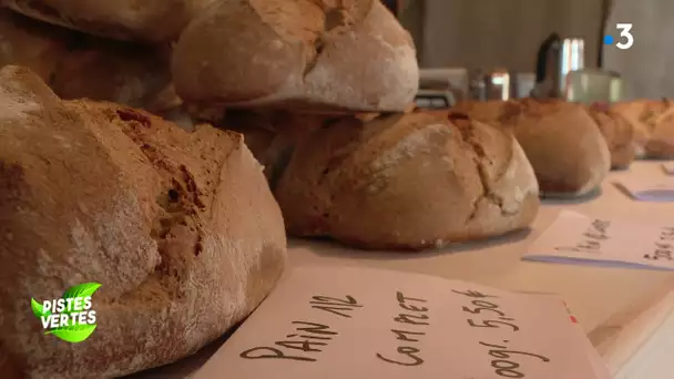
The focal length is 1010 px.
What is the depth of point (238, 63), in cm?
84.7
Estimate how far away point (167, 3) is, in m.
0.901
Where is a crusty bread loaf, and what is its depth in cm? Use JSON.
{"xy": [408, 183], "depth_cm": 91.1}
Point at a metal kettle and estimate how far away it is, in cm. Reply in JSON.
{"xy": [558, 64], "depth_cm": 259.5}
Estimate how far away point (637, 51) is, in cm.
336.7
